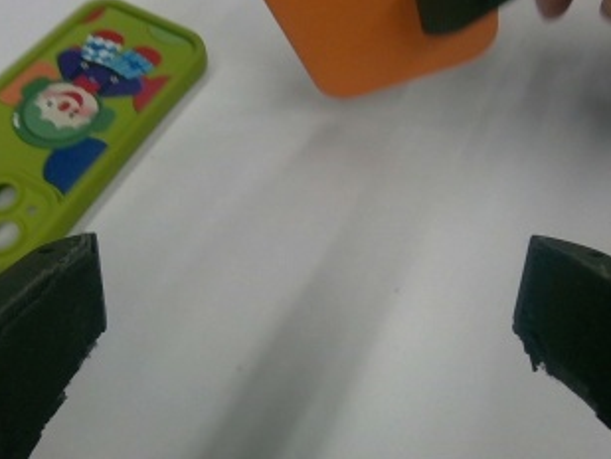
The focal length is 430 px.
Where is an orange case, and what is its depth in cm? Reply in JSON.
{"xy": [364, 48], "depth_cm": 16.8}
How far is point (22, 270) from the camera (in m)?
0.072
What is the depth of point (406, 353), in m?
0.173
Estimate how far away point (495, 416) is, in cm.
16.5
